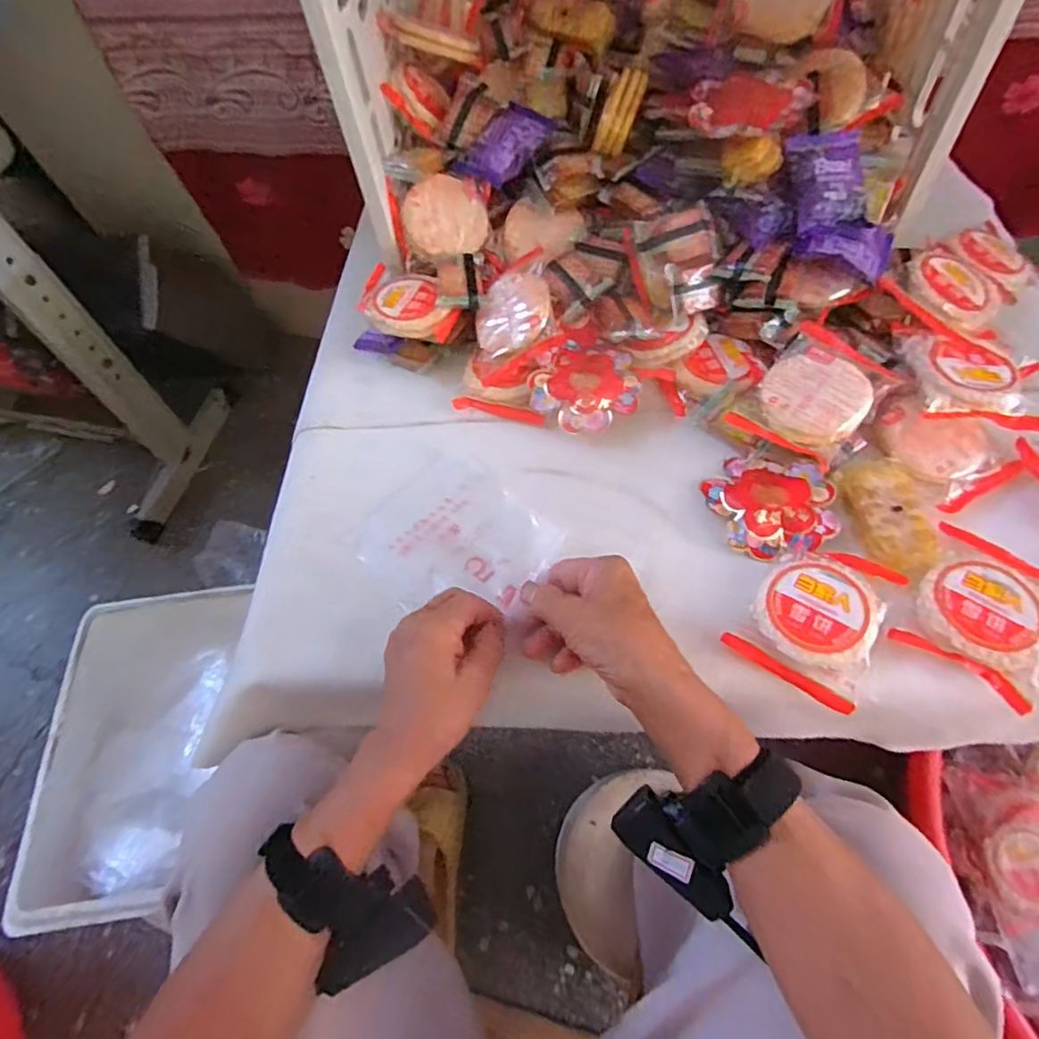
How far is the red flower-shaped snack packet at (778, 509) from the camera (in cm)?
45.5
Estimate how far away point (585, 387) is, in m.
0.505
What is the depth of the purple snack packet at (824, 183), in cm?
47.6
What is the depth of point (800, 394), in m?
0.446
